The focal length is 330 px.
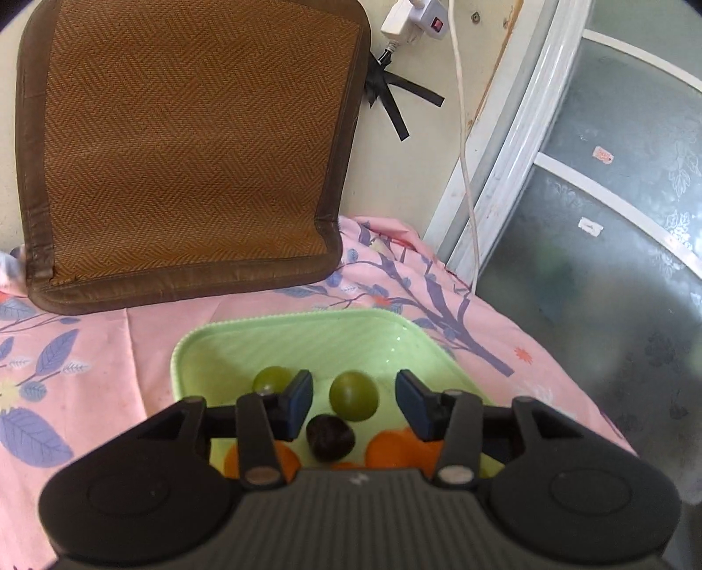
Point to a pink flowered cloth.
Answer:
[66, 350]

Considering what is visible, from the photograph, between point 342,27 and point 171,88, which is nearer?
point 171,88

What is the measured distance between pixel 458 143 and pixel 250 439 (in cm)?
56.5

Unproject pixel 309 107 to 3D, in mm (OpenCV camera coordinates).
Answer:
(-53, -206, 300)

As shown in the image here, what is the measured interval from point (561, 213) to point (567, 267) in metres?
0.085

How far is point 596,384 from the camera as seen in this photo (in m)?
0.417

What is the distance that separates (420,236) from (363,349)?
1.375 feet

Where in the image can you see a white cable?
(465, 175)

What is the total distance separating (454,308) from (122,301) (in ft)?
1.184

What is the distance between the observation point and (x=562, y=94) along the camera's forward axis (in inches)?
14.77

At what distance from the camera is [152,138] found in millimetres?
225

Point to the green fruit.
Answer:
(353, 395)

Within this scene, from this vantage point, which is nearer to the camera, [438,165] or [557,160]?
[557,160]

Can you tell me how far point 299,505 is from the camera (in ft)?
0.168

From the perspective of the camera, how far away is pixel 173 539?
0.125 ft

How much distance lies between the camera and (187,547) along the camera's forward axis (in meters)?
0.037

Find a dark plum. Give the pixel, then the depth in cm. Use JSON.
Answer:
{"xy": [330, 437], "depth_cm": 16.3}

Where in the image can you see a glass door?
(606, 219)

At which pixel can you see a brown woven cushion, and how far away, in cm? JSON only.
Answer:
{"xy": [184, 149], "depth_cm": 25.0}

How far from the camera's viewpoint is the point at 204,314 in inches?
9.76

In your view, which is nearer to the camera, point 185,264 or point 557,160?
point 185,264

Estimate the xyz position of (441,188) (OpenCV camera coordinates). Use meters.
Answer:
(0.146, -0.203, 0.551)

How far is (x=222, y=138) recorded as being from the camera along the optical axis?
26.7cm
